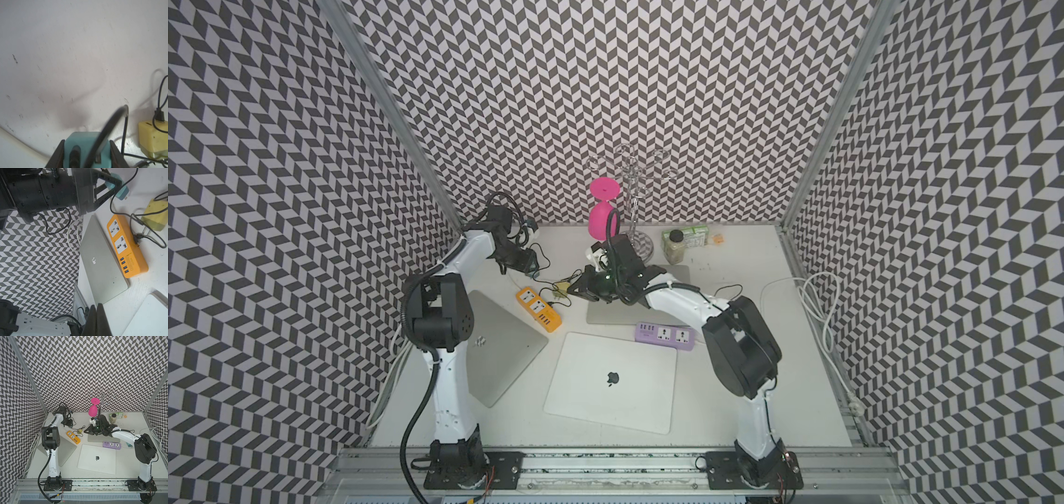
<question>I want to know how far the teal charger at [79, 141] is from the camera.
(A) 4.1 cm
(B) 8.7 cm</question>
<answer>(B)</answer>
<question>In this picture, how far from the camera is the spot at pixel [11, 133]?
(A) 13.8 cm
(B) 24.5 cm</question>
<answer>(A)</answer>
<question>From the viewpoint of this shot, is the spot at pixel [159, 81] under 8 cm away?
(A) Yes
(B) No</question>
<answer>(B)</answer>
